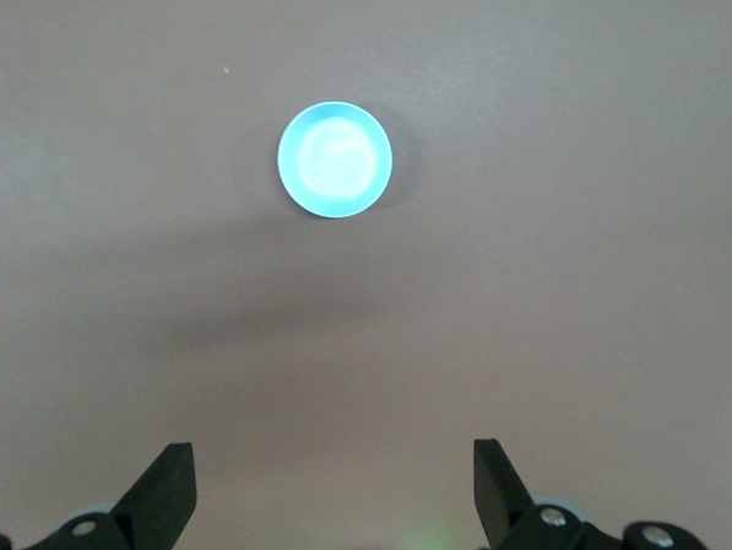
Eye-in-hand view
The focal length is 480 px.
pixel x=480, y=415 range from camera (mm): 625
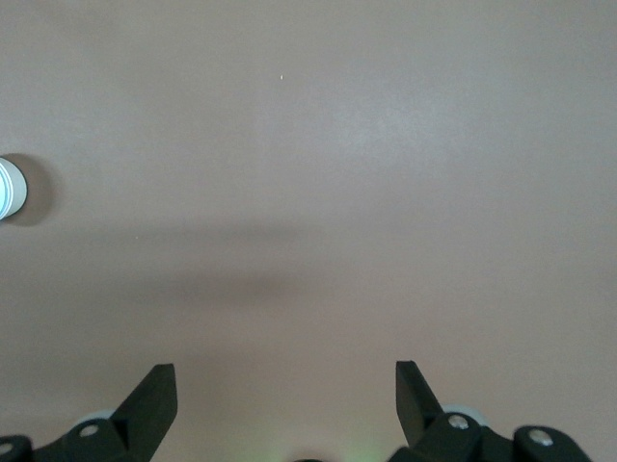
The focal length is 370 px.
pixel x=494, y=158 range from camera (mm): 590
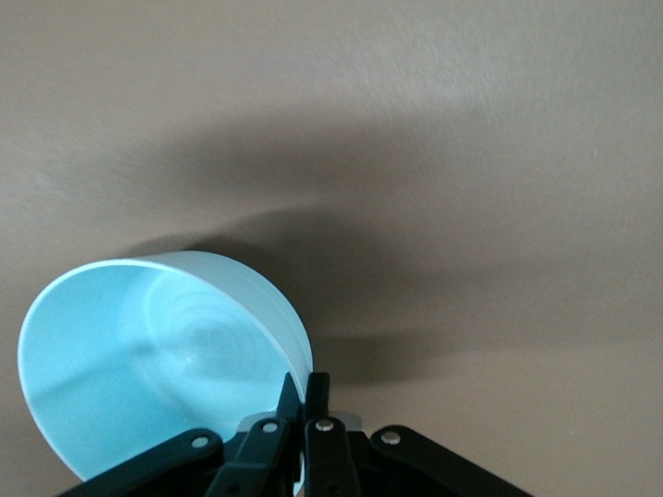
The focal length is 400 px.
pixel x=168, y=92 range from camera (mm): 161
